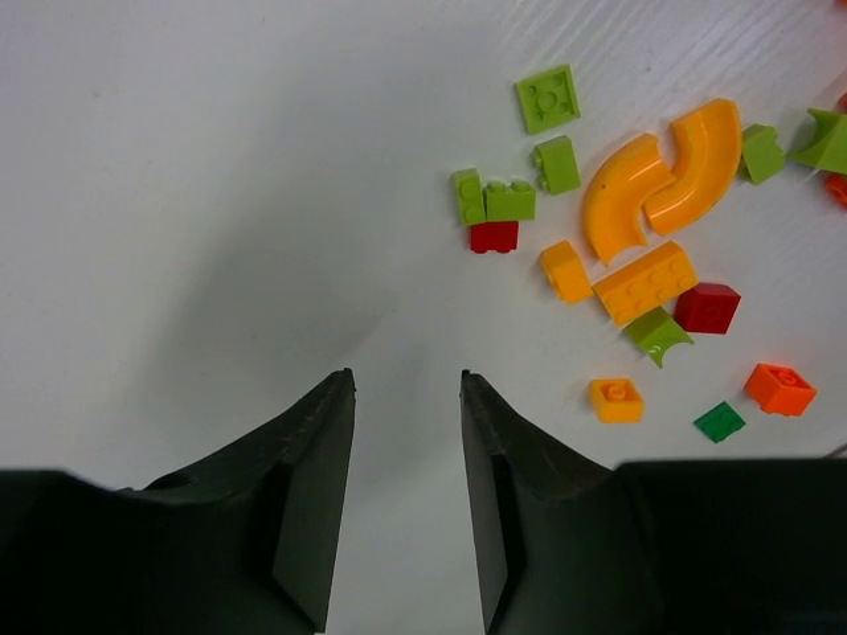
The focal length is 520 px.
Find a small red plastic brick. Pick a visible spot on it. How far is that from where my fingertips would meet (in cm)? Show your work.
Where the fingertips would meet: pixel (404, 382), depth ≈ 14.9 cm
Small red plastic brick: pixel (707, 307), depth ≈ 18.5 cm
Forward = object depth - fingertip depth = 18.5 - 14.9 = 3.6 cm
Right of the fingertips ≈ 10.7 cm
Down from the fingertips ≈ -2.2 cm
Distance = √(forward² + right² + down²) = √(3.6² + 10.7² + (-2.2)²) = 11.5 cm
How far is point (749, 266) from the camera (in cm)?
18.8
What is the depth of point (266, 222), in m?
0.174
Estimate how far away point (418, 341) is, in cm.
19.9
